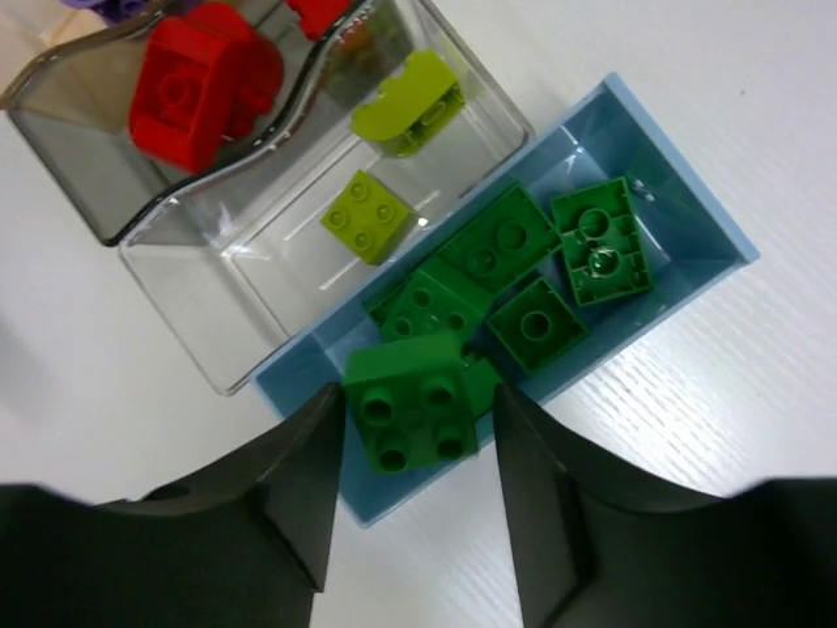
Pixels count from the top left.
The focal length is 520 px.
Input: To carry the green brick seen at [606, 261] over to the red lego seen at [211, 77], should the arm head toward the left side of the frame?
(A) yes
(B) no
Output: (A) yes
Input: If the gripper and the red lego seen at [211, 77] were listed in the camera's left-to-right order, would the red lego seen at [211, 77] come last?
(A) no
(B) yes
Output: (A) no
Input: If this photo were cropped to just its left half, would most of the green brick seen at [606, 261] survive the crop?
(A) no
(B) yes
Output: (A) no
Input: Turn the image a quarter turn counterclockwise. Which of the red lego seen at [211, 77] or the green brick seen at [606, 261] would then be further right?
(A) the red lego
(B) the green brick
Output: (B) the green brick
